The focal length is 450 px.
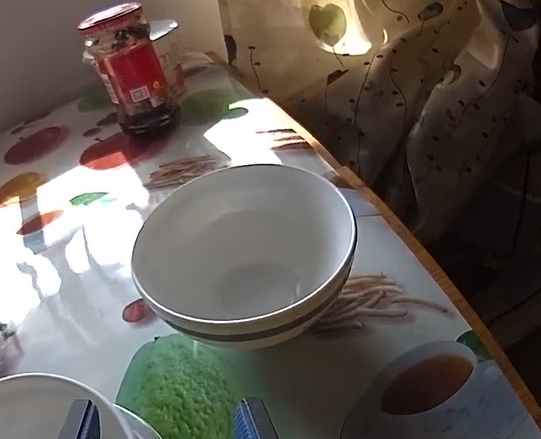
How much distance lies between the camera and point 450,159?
50.3 cm

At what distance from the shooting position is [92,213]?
0.361 m

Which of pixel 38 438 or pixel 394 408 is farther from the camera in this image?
pixel 394 408

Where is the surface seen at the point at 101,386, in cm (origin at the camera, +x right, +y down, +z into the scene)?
(-9.3, 9.3, 22.8)

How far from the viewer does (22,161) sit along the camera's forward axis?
19.06 inches

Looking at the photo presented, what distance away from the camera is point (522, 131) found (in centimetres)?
63.7

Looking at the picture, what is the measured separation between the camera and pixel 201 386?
221mm

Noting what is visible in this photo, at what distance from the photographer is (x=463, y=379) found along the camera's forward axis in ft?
0.662

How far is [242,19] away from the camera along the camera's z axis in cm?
54.7

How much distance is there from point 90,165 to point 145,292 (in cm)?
27.8

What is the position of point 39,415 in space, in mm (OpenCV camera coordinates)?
(-90, 77, 150)

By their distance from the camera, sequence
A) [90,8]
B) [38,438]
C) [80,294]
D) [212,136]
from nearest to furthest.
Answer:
1. [38,438]
2. [80,294]
3. [212,136]
4. [90,8]

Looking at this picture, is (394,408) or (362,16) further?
(362,16)

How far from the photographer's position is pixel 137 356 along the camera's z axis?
0.791ft

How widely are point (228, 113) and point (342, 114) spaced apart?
0.155 m

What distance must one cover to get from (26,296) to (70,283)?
0.039 m

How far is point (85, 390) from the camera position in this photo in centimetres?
14.9

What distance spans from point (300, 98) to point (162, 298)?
0.419m

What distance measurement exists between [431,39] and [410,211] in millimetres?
216

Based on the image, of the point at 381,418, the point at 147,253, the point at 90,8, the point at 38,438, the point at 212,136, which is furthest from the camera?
the point at 90,8

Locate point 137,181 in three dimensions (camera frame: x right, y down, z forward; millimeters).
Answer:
(-115, -35, 386)

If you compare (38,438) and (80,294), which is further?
(80,294)

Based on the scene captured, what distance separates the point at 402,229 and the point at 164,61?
0.328m
